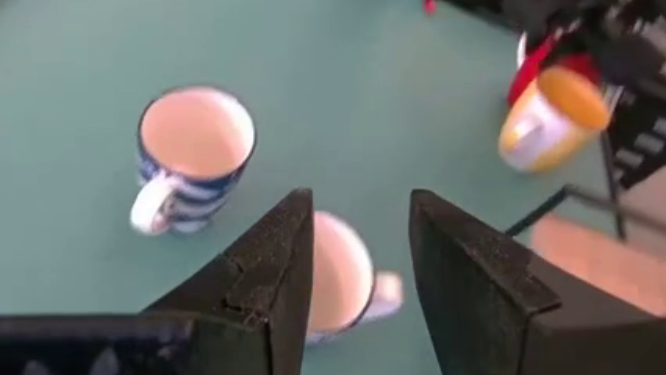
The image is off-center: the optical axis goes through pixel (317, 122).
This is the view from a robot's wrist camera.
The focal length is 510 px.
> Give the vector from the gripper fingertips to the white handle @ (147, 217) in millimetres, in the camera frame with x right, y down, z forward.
(-123, 45, 229)
